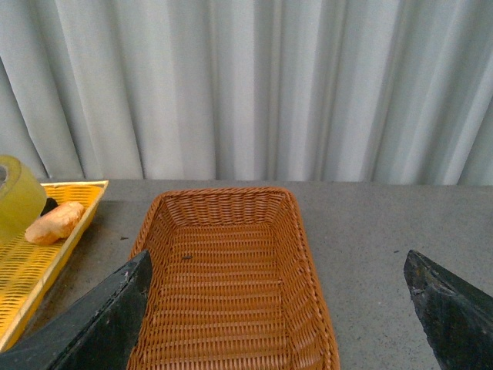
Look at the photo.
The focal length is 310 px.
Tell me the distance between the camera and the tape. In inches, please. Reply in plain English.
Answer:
Looks like 14.1in.
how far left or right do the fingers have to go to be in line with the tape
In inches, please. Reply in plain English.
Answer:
Best guess: 10.7in left.
